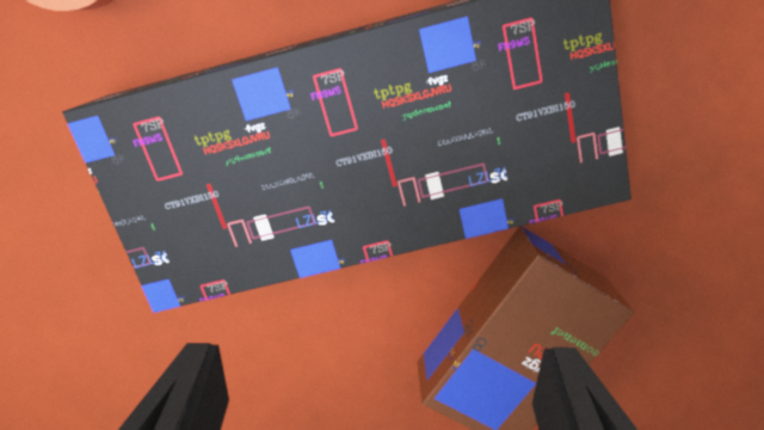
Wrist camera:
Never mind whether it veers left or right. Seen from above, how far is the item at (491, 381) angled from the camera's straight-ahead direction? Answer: about 33 deg
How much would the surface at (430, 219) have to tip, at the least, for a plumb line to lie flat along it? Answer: about 90 deg
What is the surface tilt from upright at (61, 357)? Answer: about 90 deg
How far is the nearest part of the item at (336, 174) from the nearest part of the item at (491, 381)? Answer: about 2.1 cm
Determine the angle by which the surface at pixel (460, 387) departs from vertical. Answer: about 90 deg
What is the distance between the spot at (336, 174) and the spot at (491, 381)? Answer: about 14.7 cm
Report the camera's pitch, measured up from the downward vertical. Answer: about 21 deg
